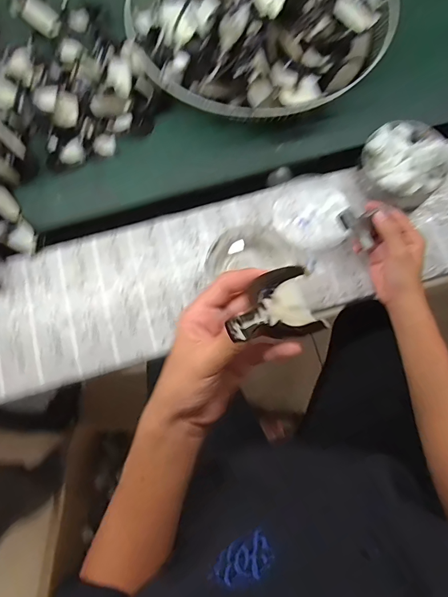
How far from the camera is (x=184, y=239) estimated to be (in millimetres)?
580

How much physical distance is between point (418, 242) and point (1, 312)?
593mm

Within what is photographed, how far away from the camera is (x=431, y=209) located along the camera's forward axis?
1.922 feet

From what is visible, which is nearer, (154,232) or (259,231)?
(259,231)

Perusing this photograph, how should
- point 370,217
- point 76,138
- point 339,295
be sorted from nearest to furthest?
point 370,217
point 339,295
point 76,138

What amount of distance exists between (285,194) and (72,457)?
0.90 meters

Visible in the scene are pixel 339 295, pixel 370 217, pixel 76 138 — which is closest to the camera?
pixel 370 217

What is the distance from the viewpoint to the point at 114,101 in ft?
2.06

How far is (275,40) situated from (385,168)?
0.25 m

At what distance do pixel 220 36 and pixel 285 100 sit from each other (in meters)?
0.13

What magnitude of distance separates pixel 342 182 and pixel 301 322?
1.323 feet

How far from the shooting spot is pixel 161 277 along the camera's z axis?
1.873ft

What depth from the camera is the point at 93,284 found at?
1.868 feet

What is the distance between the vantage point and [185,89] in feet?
1.89

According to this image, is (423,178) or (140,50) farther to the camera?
(140,50)

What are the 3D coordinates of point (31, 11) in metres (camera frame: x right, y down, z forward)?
(-0.347, -0.517, 0.653)

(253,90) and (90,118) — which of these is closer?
(253,90)

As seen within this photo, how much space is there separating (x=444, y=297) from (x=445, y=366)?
1.44 m

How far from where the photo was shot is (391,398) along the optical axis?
724mm

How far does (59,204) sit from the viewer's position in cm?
61.6

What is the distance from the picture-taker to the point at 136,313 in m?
0.56

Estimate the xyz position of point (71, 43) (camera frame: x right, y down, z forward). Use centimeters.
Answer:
(-28.3, -47.3, 67.7)

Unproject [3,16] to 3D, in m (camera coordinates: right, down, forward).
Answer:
(-0.408, -0.522, 0.672)
